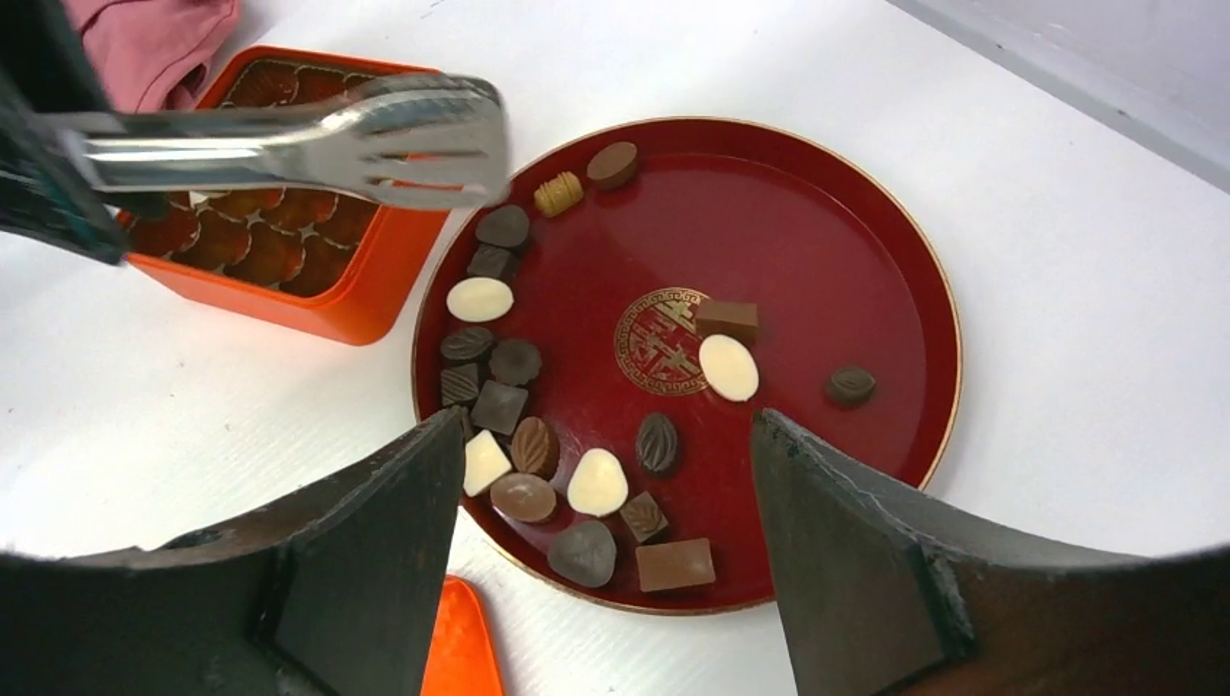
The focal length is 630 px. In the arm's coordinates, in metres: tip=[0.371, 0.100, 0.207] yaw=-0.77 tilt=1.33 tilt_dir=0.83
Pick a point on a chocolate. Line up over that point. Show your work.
Chocolate: pixel (672, 564)
Where the gripper would land: (651, 536)
Offset right in the image: about 0.010 m
Offset up in the image: about -0.014 m
Image right, in the arm's axes = (cos(yaw), sin(yaw)) = (cos(-0.77), sin(-0.77)) = (0.718, -0.696)
Image up, in the arm's axes = (-sin(yaw), cos(yaw)) = (0.696, 0.718)
Move = offset right * image right + offset up * image up = 0.010 * (0.718, -0.696) + (-0.014) * (0.696, 0.718) = (-0.003, -0.017) m
Goal = tip + move = (0.371, 0.100) + (-0.003, -0.017) = (0.368, 0.083) m
Length of the move = sqrt((-0.003)^2 + (-0.017)^2) = 0.017 m
Lined up already (within 0.02 m)? 0.017 < 0.02, so yes
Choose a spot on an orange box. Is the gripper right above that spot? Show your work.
Orange box: pixel (347, 315)
Where the gripper would land: (651, 536)
Offset right in the image: about -0.176 m
Offset up in the image: about 0.127 m
Image right, in the arm's axes = (cos(yaw), sin(yaw)) = (cos(-0.77), sin(-0.77)) = (0.718, -0.696)
Image up, in the arm's axes = (-sin(yaw), cos(yaw)) = (0.696, 0.718)
Move = offset right * image right + offset up * image up = -0.176 * (0.718, -0.696) + 0.127 * (0.696, 0.718) = (-0.038, 0.214) m
Goal = tip + move = (0.371, 0.100) + (-0.038, 0.214) = (0.333, 0.314) m
Length of the move = sqrt((-0.038)^2 + 0.214^2) = 0.217 m
Lined up (within 0.02 m)? 0.217 >= 0.02, so no
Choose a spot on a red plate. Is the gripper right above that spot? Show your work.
Red plate: pixel (749, 221)
Where the gripper would land: (651, 536)
Offset right in the image: about 0.066 m
Offset up in the image: about 0.195 m
Image right, in the arm's axes = (cos(yaw), sin(yaw)) = (cos(-0.77), sin(-0.77)) = (0.718, -0.696)
Image up, in the arm's axes = (-sin(yaw), cos(yaw)) = (0.696, 0.718)
Move = offset right * image right + offset up * image up = 0.066 * (0.718, -0.696) + 0.195 * (0.696, 0.718) = (0.183, 0.094) m
Goal = tip + move = (0.371, 0.100) + (0.183, 0.094) = (0.554, 0.194) m
Length of the move = sqrt(0.183^2 + 0.094^2) = 0.206 m
Lined up (within 0.02 m)? 0.206 >= 0.02, so no
